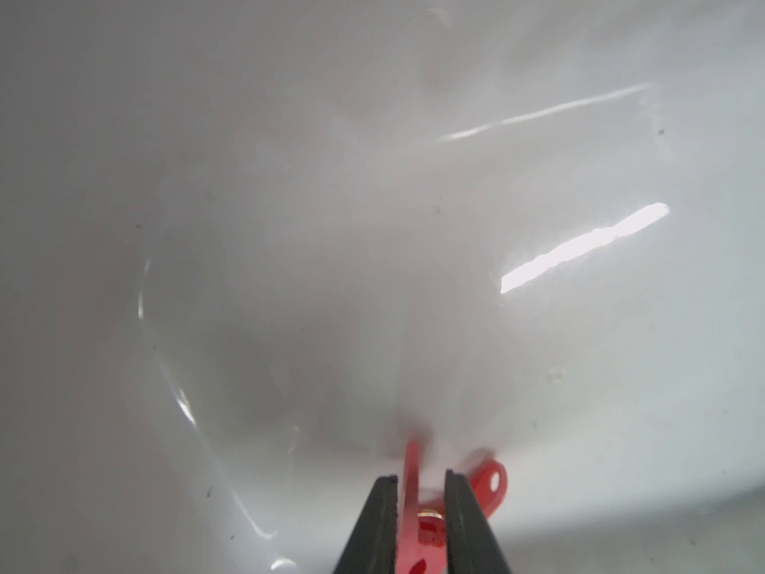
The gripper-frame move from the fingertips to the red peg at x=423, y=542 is 0.8 centimeters to the right, 1.8 centimeters down and 0.6 centimeters back.
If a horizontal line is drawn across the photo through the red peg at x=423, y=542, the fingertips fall above it.
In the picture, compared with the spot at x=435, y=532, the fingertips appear higher.
